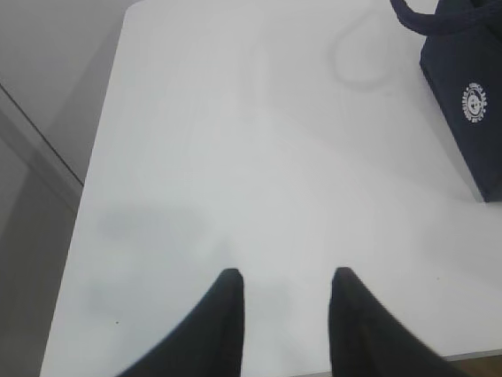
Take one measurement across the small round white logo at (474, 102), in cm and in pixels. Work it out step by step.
Physical size ≈ 3.5 cm
Edge pixels: (474, 82), (474, 122)
Size in pixels = 122 - 82 = 40 px
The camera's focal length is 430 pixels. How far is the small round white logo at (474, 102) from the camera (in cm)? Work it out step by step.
Distance = focal length * physical size / size in pixels = 430 * 3.5 / 40 = 37.6 cm
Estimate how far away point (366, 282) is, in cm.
36.5
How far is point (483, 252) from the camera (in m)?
0.366
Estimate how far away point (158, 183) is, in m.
0.470
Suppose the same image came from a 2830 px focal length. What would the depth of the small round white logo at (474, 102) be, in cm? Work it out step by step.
Distance = focal length * physical size / size in pixels = 2830 * 3.5 / 40 = 247.6 cm
